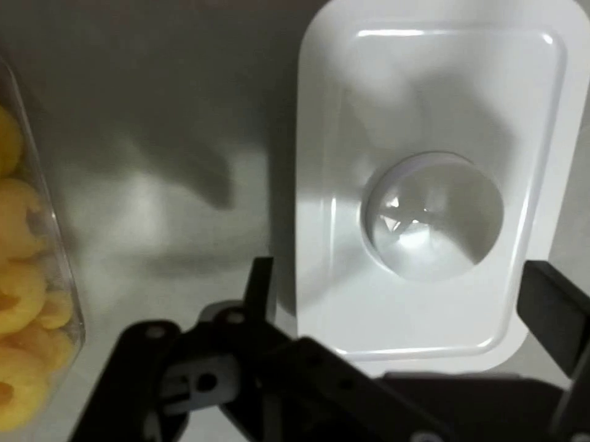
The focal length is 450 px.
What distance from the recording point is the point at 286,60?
0.184 m

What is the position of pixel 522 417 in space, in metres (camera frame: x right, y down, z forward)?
(0.043, 0.037, 0.083)

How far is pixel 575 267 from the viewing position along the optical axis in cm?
22.7

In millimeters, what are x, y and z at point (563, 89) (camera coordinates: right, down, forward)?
(97, -48, 159)

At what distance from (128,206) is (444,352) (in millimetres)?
159

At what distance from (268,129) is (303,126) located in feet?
0.119

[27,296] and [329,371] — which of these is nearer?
[329,371]

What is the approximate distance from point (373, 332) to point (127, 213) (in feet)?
0.405

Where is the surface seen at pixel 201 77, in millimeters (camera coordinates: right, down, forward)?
(-38, -58, 186)

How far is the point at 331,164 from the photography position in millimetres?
168

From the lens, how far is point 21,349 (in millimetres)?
187

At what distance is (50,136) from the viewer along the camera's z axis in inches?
7.66

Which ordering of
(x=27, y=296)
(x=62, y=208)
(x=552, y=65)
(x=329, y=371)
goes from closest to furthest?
(x=329, y=371) → (x=552, y=65) → (x=27, y=296) → (x=62, y=208)

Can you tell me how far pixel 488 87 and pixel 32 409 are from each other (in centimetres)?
21.5

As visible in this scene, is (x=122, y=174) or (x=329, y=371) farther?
(x=122, y=174)

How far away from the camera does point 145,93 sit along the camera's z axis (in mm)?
188

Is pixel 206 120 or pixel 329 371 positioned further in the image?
pixel 206 120

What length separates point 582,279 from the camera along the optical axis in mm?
230

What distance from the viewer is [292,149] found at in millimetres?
199

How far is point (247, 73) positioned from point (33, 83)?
8.5 cm

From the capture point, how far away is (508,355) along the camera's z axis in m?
0.206

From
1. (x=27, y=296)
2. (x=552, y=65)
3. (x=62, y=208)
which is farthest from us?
(x=62, y=208)

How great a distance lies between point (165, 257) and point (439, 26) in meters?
0.154
